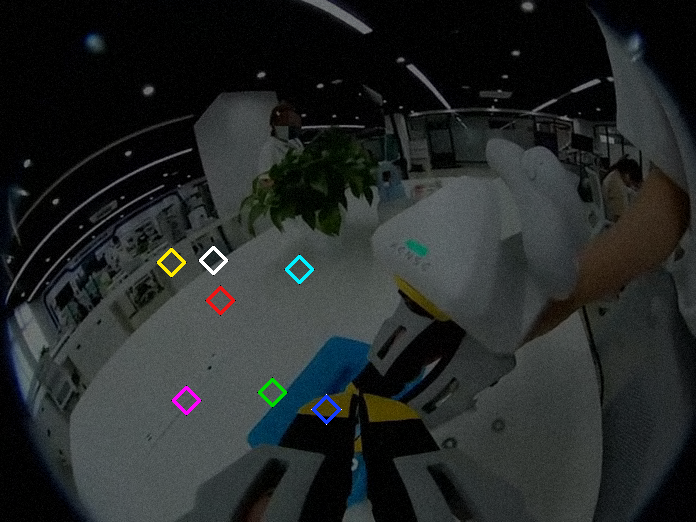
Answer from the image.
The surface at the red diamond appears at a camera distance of 0.541 m.
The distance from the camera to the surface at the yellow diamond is 1.485 m.
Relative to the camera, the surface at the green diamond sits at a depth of 0.278 m.
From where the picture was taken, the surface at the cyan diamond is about 0.579 m away.
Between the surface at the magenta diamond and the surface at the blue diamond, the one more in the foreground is the surface at the blue diamond.
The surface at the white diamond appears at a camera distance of 2.279 m.
